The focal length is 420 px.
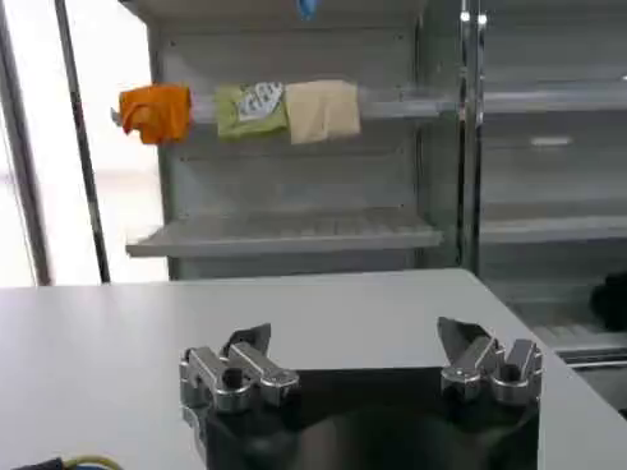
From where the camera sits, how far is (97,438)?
1.063 ft

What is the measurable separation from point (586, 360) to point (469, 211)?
56.2cm

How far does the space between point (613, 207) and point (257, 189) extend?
4.142 feet

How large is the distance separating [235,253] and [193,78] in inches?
27.70

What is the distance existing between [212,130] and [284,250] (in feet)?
1.334

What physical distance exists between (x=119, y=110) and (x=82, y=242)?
88.9 centimetres

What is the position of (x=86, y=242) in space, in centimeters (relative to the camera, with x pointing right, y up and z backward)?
(-97.3, -3.1, -189.0)

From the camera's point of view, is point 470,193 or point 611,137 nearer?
point 470,193

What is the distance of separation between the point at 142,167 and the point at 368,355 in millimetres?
1590

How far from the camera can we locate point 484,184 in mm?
1493

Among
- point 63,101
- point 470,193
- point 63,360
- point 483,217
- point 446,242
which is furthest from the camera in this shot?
point 63,101

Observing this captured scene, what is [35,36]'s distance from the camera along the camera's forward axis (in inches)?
68.44

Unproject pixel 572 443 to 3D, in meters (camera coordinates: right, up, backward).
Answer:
(0.180, -0.145, -0.275)

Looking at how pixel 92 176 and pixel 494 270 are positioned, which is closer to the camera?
pixel 92 176

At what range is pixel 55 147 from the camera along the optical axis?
1.820 metres

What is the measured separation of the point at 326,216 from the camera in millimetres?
1455

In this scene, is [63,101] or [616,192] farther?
[63,101]

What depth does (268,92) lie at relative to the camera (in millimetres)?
1141

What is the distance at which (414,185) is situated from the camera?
1.515 m

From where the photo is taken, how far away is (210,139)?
5.009 ft

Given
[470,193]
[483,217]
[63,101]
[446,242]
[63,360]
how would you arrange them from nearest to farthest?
[63,360] < [470,193] < [446,242] < [483,217] < [63,101]

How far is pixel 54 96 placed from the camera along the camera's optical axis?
1.777m

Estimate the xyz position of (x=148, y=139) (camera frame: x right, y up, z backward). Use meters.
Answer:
(-0.442, 0.256, -1.180)
